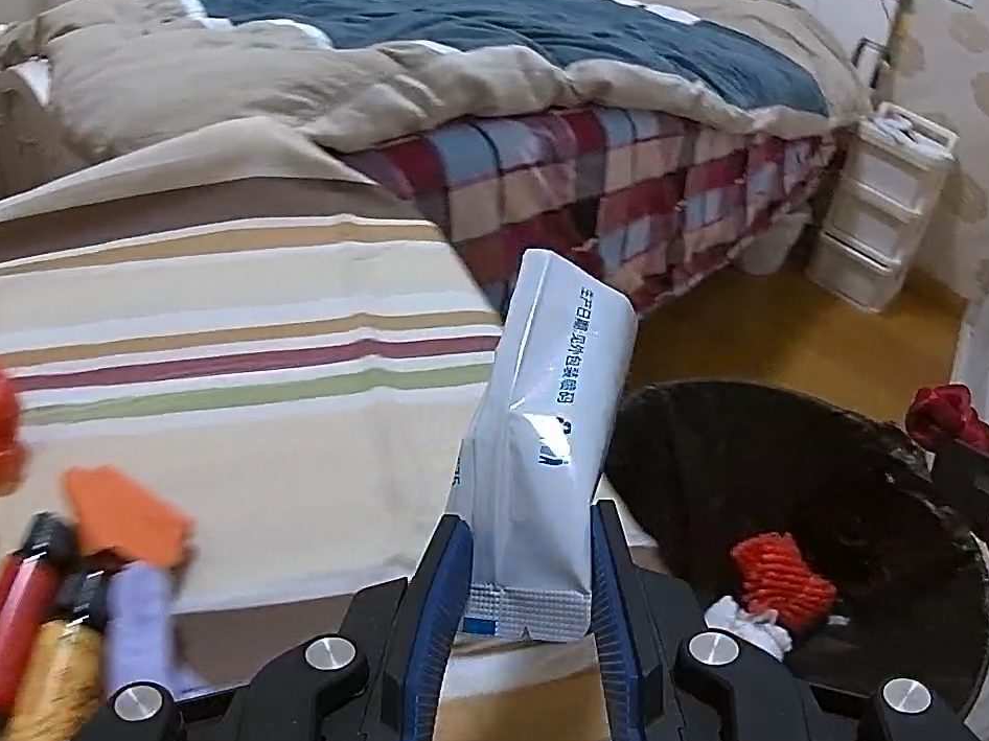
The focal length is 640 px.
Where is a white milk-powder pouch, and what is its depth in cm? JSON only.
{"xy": [530, 460], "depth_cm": 12.1}
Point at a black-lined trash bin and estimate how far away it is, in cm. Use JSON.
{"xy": [711, 464], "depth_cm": 40.6}
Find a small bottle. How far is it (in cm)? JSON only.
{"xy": [60, 691], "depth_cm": 11.8}
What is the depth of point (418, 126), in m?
0.531
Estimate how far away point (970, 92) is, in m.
1.494
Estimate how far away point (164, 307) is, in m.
0.278
